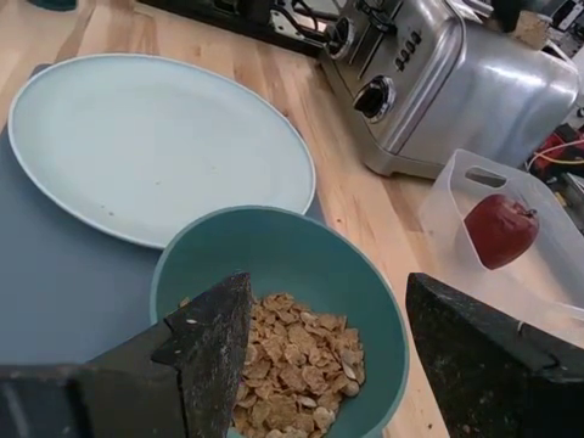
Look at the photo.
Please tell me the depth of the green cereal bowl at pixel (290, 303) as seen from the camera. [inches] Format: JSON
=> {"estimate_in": 11.2}
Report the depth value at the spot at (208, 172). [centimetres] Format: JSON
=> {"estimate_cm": 37.5}
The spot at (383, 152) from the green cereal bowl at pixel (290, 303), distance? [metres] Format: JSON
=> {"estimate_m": 0.261}
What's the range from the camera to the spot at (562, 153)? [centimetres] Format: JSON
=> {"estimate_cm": 311.7}
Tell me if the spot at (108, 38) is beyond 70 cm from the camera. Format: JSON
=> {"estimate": false}
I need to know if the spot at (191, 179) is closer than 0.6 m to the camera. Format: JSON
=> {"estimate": true}
